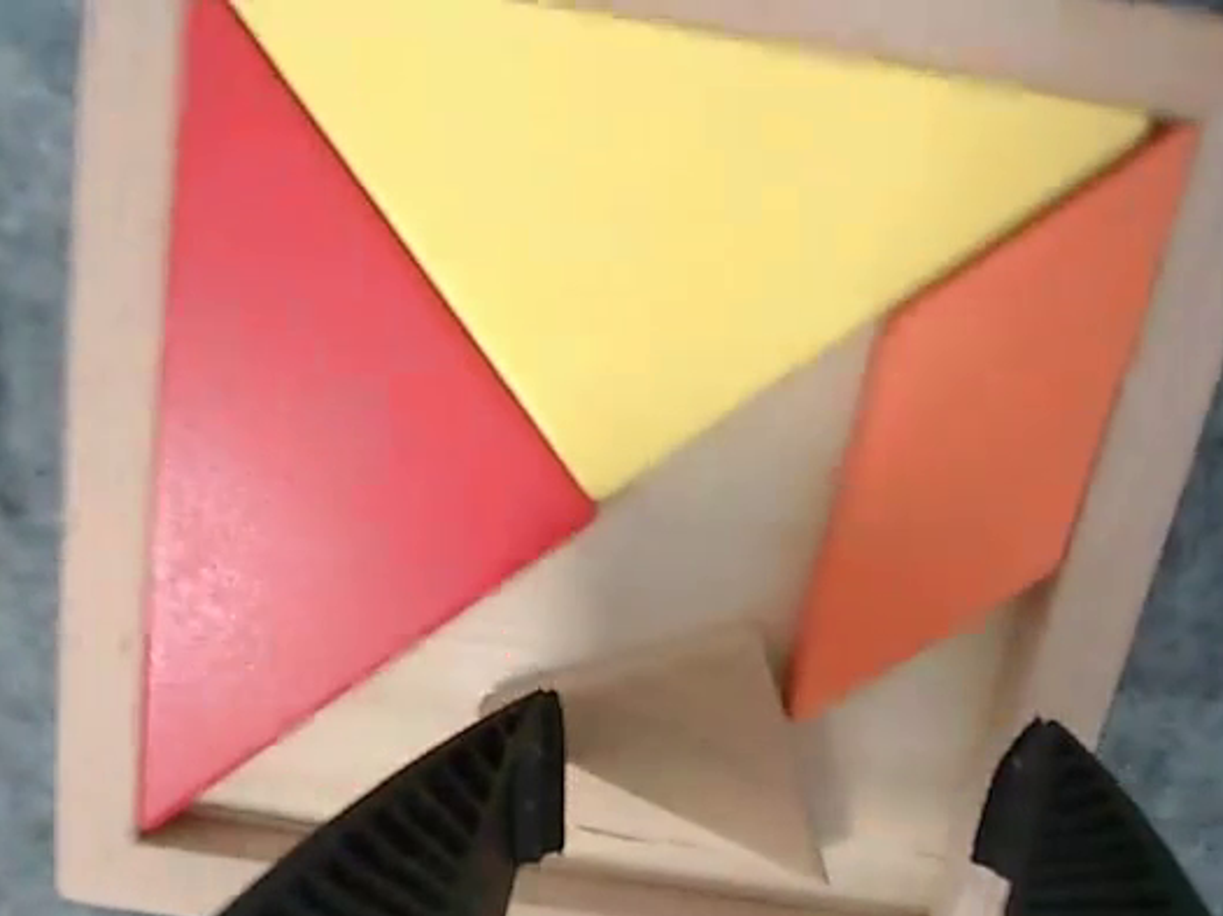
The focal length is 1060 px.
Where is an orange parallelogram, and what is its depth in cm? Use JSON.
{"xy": [986, 420], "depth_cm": 11.8}
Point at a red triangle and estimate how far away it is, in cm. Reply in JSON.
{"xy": [313, 446], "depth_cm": 12.0}
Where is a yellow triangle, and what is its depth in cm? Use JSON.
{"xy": [660, 210], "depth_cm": 11.3}
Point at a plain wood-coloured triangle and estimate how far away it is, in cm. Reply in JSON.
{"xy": [695, 747], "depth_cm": 13.5}
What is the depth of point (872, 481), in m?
0.121
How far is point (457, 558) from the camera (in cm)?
12.3
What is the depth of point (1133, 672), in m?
0.133
